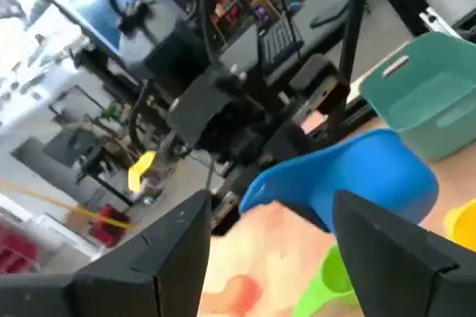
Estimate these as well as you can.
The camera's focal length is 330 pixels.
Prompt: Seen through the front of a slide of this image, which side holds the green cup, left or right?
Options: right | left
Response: right

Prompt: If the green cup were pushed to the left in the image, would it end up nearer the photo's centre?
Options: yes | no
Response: yes

